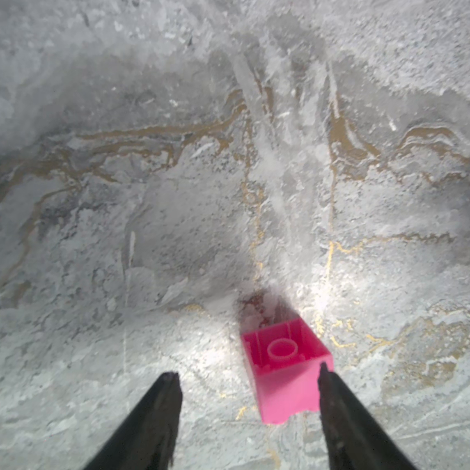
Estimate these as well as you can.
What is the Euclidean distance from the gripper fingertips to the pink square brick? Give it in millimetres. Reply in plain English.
It's 24 mm.
